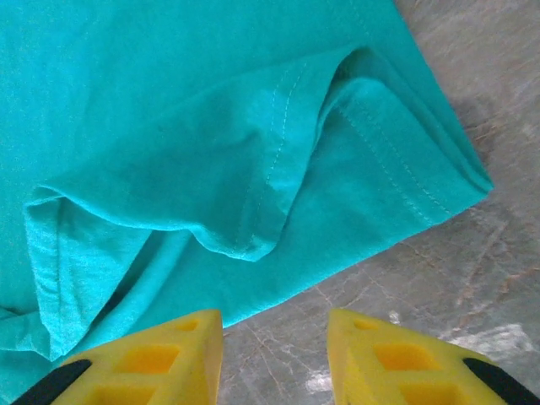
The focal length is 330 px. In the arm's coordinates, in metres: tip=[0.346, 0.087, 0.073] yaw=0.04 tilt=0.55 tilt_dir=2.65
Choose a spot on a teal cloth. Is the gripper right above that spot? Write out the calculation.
Teal cloth: at (211, 153)
Where the gripper would land: (329, 266)
Offset right in the image ≈ -0.041 m
Offset up in the image ≈ 0.046 m
Image right, in the arm's axes = (cos(yaw), sin(yaw)) = (cos(0.04), sin(0.04)) = (0.999, 0.040)
Image up, in the arm's axes = (-sin(yaw), cos(yaw)) = (-0.040, 0.999)
Move = offset right × image right + offset up × image up = -0.041 × (0.999, 0.040) + 0.046 × (-0.040, 0.999) = (-0.043, 0.044) m
Target = tip + move = (0.346, 0.087) + (-0.043, 0.044) = (0.303, 0.131) m
Distance to move = √((-0.043)² + 0.044²) = 0.062 m
Lined up (within 0.02 m)? 0.062 ≥ 0.02, so no
